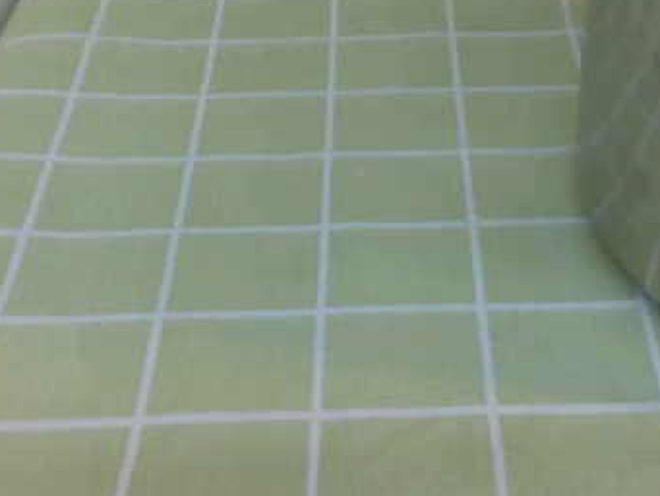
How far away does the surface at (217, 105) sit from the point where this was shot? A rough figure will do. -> 0.45 metres
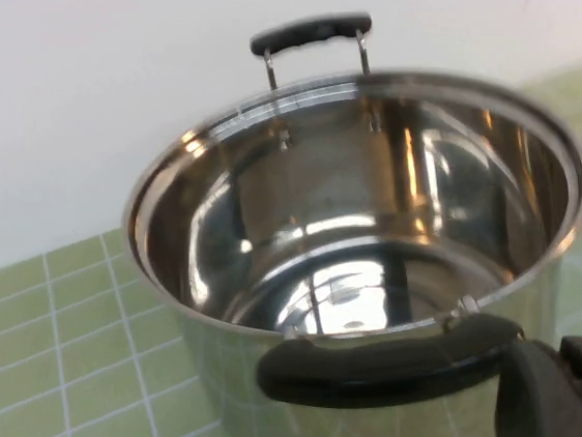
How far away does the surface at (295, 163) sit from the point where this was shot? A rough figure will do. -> 0.43 metres
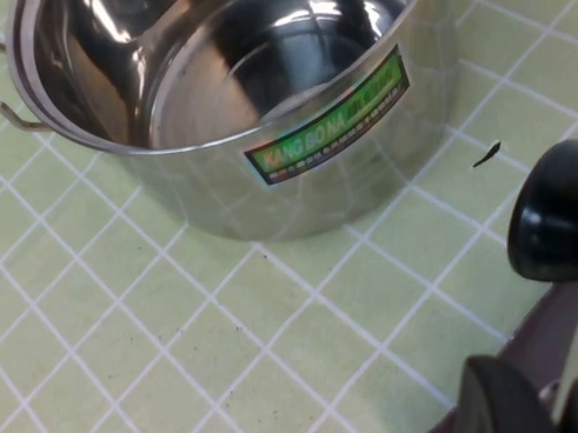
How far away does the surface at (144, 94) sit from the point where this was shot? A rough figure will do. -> 0.47 metres
